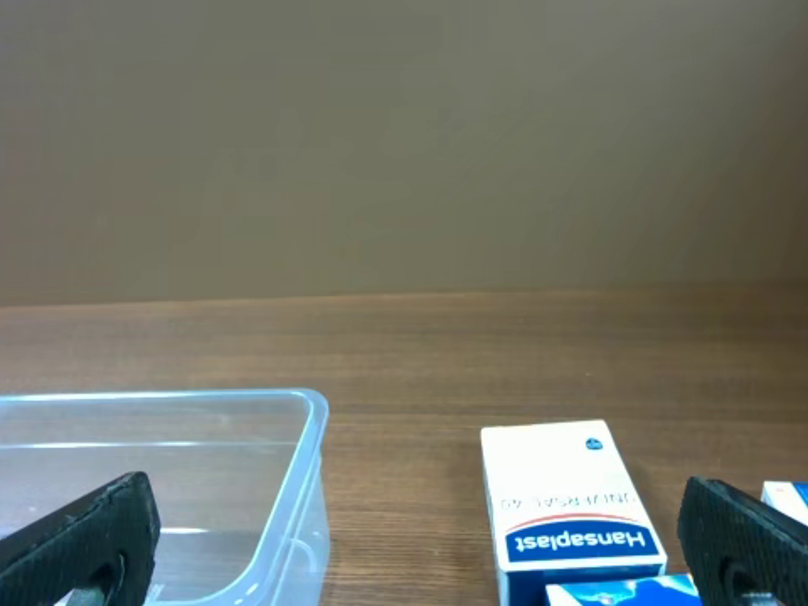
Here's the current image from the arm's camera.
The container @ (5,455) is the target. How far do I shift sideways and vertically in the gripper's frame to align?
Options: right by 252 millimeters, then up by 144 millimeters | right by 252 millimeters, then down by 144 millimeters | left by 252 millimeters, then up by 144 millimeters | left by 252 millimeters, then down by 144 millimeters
left by 252 millimeters, then down by 144 millimeters
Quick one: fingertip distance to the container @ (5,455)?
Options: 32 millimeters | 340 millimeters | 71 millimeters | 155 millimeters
340 millimeters
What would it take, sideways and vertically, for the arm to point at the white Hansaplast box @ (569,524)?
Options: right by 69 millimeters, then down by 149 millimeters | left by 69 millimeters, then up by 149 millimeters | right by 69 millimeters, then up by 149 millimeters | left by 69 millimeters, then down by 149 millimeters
right by 69 millimeters, then down by 149 millimeters
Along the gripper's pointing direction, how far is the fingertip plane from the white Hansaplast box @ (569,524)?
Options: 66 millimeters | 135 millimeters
135 millimeters
